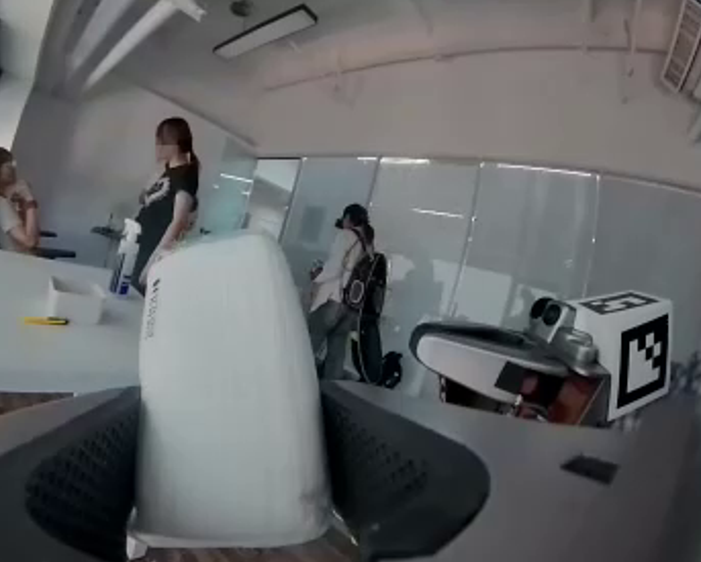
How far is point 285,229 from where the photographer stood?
4045 millimetres

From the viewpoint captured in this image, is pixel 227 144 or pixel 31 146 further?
pixel 227 144

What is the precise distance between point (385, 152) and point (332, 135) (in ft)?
2.677

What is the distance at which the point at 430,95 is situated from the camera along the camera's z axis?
3.190 metres

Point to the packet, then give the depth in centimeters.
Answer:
(234, 377), 8.0 centimeters

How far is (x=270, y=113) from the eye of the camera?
4320 millimetres

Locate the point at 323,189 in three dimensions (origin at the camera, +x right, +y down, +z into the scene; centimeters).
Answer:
(-29.9, -115.9, 383.6)

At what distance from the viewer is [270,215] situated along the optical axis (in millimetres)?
4212

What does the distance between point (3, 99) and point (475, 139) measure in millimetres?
4142

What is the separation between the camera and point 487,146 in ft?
9.640

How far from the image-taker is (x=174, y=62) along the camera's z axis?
289.0cm

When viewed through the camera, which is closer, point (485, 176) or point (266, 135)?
point (485, 176)

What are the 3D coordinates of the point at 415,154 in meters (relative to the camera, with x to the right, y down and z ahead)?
(0.753, -1.318, 3.268)

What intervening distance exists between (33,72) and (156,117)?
2.087 metres

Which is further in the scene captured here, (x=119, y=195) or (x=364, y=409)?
(x=119, y=195)

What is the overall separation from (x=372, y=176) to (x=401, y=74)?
4.308 feet

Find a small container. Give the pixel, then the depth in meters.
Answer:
(78, 299), 0.489 meters

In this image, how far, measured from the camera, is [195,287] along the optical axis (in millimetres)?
89

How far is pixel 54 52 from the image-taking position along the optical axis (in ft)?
3.565
